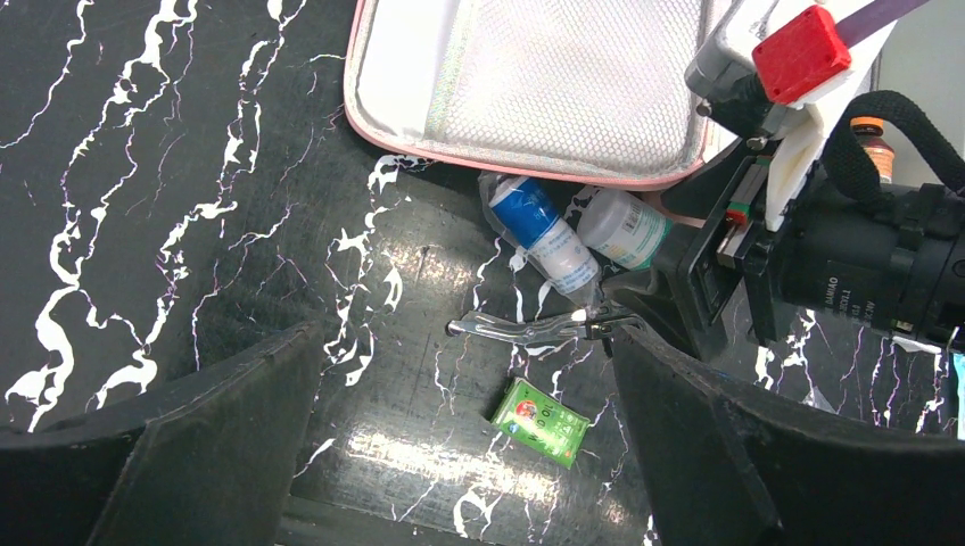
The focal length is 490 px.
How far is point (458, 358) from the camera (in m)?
0.321
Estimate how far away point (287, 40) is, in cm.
30.8
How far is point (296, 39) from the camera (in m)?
0.309
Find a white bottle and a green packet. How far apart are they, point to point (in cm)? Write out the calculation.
White bottle: at (625, 228), depth ≈ 31.6 cm
Green packet: at (534, 420), depth ≈ 31.0 cm
Difference across the image ≈ 13.5 cm
Depth difference = 31.6 - 31.0 = 0.6 cm
Straight-line distance = √(difference across the image² + depth difference²) = √(13.5² + 0.6²) = 13.5 cm
